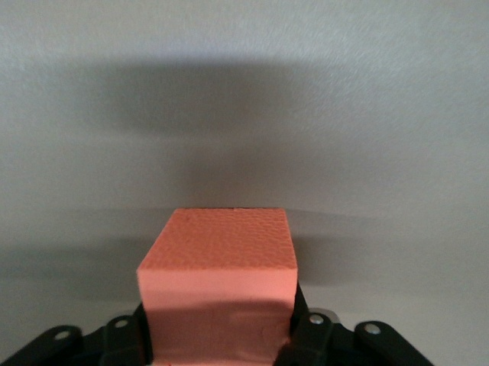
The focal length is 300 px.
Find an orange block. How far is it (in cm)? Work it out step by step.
Location: (218, 272)
Edges: (139, 287), (296, 287)
Span in the image = 296 − 139 = 157 px
Real span ≈ 6.0 cm
Depth = focal length × real span / span in the image = 300 × 6.0 / 157 = 11.5 cm
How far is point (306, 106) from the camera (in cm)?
13.7
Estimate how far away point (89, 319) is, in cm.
18.7
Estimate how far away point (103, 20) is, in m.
0.129
